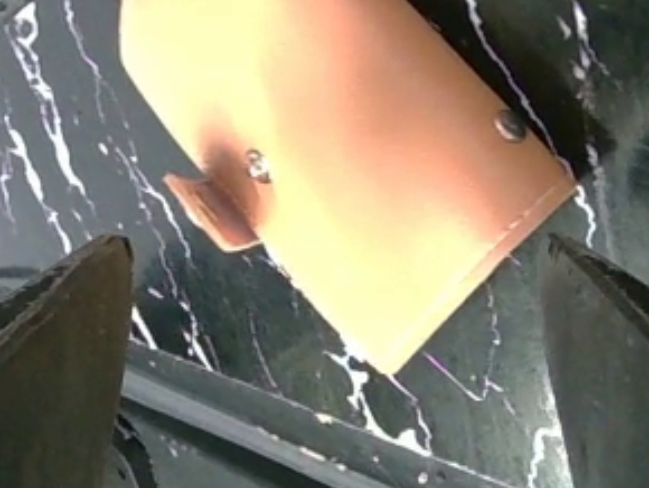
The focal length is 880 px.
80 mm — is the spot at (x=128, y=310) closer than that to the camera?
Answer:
no
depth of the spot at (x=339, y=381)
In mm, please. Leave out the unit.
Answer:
254
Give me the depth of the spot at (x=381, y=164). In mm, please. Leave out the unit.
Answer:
167
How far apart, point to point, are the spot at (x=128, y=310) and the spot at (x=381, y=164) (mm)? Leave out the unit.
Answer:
54
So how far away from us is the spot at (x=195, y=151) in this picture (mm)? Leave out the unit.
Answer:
213
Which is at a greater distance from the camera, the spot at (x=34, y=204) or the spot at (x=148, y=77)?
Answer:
spot at (x=34, y=204)
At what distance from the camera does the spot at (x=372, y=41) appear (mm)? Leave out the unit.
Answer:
161
